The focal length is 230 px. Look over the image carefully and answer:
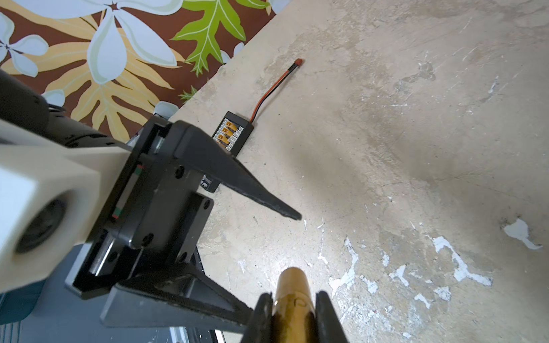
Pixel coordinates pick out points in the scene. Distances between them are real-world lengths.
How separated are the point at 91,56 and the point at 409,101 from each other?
0.58m

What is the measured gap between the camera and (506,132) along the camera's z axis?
25.2 centimetres

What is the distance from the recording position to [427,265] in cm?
24.6

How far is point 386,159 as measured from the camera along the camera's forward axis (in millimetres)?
306

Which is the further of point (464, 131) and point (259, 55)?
point (259, 55)

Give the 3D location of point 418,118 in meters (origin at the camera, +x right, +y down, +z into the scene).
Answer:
(0.203, -0.068, 0.304)

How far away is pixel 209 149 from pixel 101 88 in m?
0.53

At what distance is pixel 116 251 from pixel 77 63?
50.1cm

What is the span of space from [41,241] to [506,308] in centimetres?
34.7

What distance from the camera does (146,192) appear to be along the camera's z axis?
0.13 m

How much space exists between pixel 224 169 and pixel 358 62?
0.35 meters

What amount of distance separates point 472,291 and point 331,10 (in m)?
0.49

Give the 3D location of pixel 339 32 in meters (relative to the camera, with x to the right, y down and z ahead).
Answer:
(0.123, -0.243, 0.423)

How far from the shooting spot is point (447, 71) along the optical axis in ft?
1.01

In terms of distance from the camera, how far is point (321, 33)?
0.44m

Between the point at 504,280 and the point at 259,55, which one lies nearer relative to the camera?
the point at 504,280

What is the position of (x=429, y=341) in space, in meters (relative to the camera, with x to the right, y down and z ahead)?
(0.165, 0.168, 0.224)

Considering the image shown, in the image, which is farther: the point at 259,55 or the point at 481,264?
the point at 259,55

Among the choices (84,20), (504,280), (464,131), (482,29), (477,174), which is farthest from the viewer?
(84,20)

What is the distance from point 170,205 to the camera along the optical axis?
0.474 feet

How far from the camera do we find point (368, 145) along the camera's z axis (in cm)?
32.5

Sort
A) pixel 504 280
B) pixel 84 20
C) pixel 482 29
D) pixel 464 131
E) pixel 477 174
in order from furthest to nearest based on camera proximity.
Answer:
pixel 84 20 > pixel 482 29 > pixel 464 131 > pixel 477 174 > pixel 504 280

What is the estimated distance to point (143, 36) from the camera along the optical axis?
48.6cm
